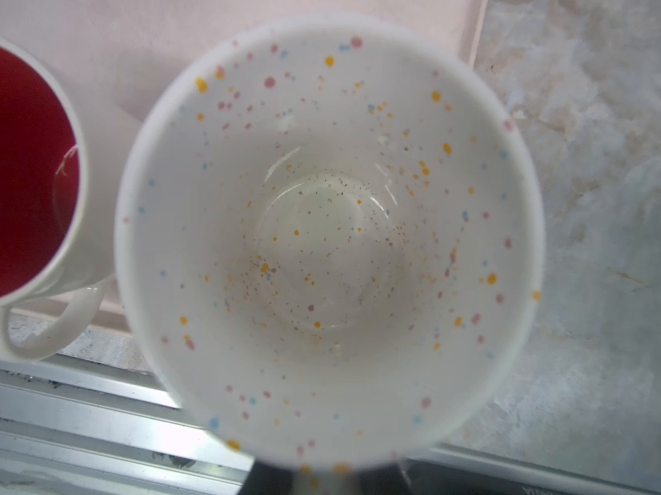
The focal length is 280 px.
Prompt: What's the range from the camera to the spot at pixel (541, 400)?
Response: 0.186 meters

Prompt: What's nearer the camera in this picture, the spot at pixel (651, 320) or the spot at pixel (467, 57)?
Response: The spot at pixel (467, 57)

Prompt: Please tell me the depth of the spot at pixel (189, 18) as seen from the camera.
Response: 0.161 meters

Prompt: What is the Euclidean distance between the spot at pixel (467, 57) and the spot at pixel (39, 412)?
Response: 0.337 meters

Prompt: Give me the range from the camera to the spot at pixel (39, 412).
Response: 0.177 meters

Prompt: Let me know the depth of the spot at pixel (554, 376).
Response: 0.186 meters

